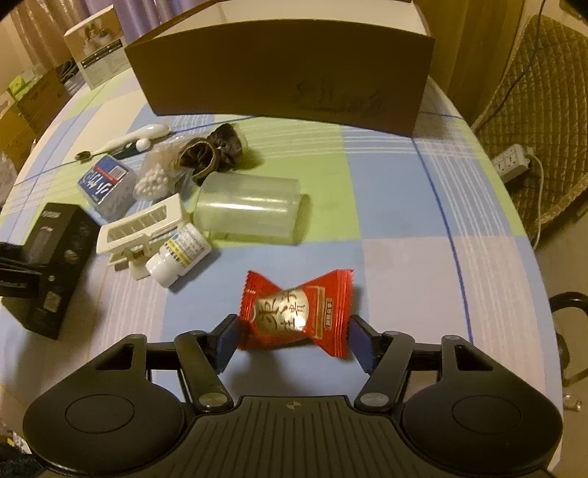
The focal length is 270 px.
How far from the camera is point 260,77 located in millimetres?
233

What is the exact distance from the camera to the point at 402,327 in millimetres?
167

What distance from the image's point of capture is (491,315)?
161 millimetres

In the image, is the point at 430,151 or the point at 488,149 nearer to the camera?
the point at 430,151

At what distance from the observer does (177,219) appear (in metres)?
0.191

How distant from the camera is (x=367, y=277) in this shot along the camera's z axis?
0.610 feet

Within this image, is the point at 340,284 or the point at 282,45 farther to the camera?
the point at 282,45

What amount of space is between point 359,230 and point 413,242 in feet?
0.141

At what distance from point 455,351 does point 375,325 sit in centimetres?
9.8

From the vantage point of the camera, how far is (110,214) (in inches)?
8.78

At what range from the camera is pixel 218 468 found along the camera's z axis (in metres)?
0.036

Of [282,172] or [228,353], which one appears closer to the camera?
[228,353]

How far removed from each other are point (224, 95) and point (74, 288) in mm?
253

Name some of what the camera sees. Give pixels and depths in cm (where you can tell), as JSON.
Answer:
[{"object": "white pill bottle", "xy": [178, 257], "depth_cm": 18.1}, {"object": "blue-labelled box", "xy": [104, 181], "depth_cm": 22.1}, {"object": "white toothbrush", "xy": [143, 134], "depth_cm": 27.7}, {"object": "cream hair clip", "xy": [141, 226], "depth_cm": 19.7}, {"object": "clear plastic cup", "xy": [250, 209]}, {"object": "brown cardboard box", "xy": [287, 70], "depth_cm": 22.0}]

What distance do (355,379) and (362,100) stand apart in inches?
9.34

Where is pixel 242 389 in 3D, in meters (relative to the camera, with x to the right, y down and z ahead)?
(-0.031, 0.085, 0.157)

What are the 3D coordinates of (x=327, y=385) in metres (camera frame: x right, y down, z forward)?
(0.021, 0.081, 0.154)

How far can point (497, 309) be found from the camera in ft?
0.530
